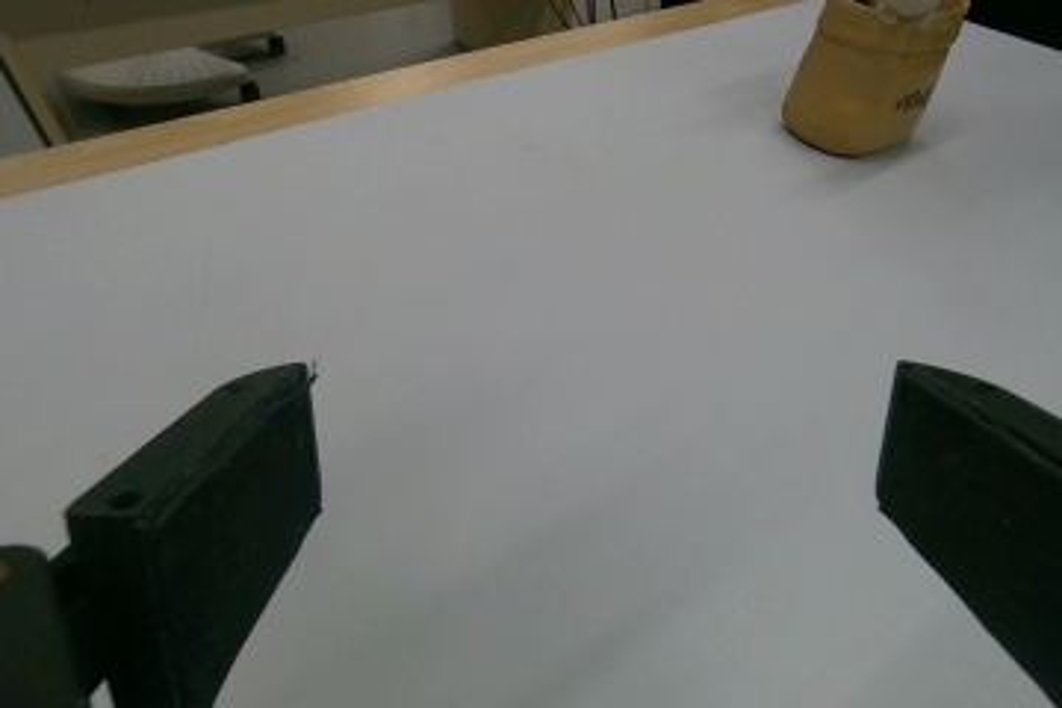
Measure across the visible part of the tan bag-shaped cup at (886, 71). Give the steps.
True size ≈ 7.0 cm
Edges: (812, 41), (930, 90)
Apparent size = √((930 - 812)² + (90 - 41)²) = 128 px
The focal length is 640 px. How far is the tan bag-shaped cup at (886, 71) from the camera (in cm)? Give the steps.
Depth = focal length × true size / apparent size = 640 × 7.0 / 128 = 35.0 cm
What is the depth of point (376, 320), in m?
0.270
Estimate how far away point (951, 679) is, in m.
0.172
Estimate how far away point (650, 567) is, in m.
0.194
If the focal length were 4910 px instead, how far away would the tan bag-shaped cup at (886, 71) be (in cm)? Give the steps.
Depth = focal length × true size / apparent size = 4910 × 7.0 / 128 = 268.5 cm
